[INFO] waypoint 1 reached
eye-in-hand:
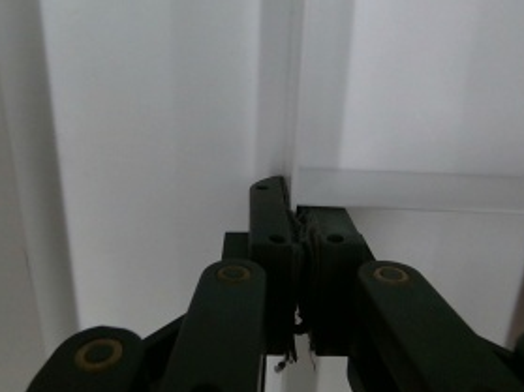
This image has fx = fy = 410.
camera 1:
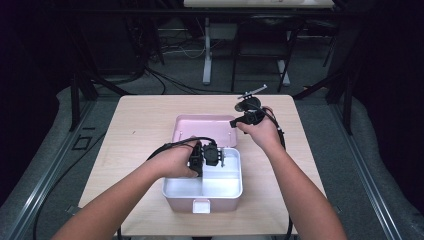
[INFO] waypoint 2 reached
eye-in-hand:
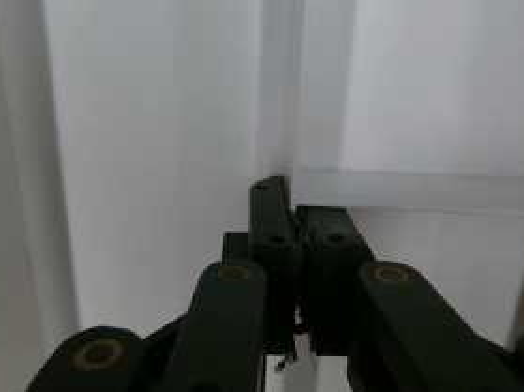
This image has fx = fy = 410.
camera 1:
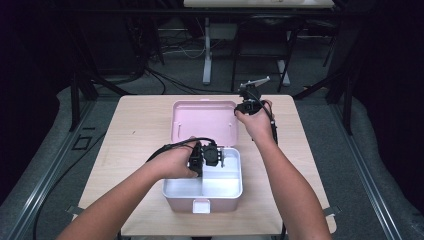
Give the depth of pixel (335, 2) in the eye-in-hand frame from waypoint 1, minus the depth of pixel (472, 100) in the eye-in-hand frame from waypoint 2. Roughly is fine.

-21 millimetres

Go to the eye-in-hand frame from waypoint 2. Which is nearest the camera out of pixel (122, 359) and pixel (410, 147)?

Pixel (122, 359)

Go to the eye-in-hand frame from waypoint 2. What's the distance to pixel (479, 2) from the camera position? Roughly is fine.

129 millimetres

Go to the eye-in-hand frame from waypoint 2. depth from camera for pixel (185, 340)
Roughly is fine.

57 millimetres

